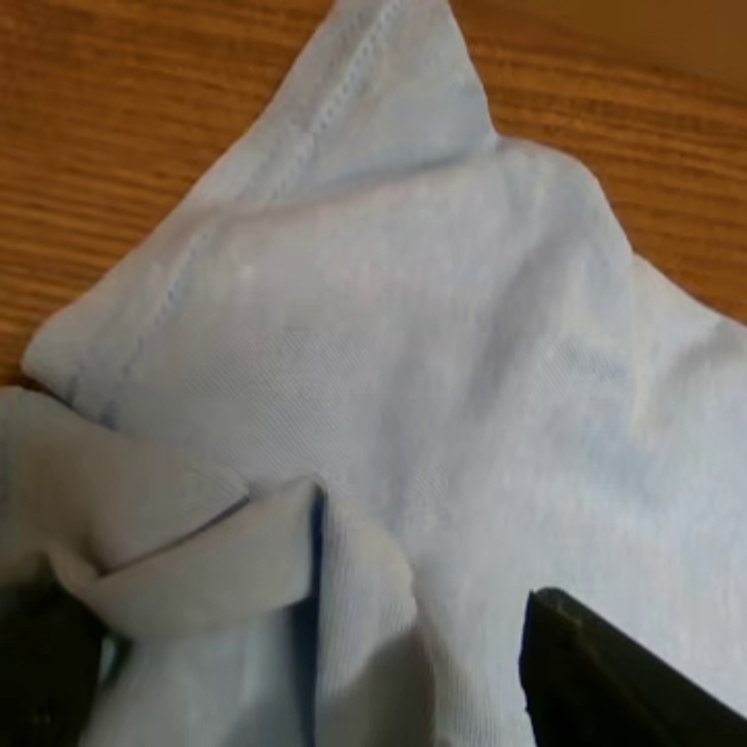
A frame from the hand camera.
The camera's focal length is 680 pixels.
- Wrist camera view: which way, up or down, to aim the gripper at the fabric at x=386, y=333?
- Up
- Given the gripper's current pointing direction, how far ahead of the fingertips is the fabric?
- 5 centimeters
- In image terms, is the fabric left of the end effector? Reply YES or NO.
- NO
